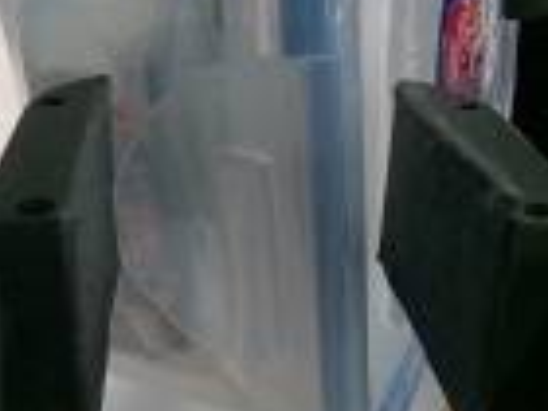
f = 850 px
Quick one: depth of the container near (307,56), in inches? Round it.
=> That's 4 inches.
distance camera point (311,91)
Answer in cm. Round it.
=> That's 11 centimetres.
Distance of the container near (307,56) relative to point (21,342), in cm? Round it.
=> Roughly 5 centimetres in a straight line.
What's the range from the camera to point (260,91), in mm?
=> About 110 millimetres.
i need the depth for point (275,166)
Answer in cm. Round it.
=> 11 centimetres.
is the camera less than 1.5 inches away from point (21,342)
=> nope
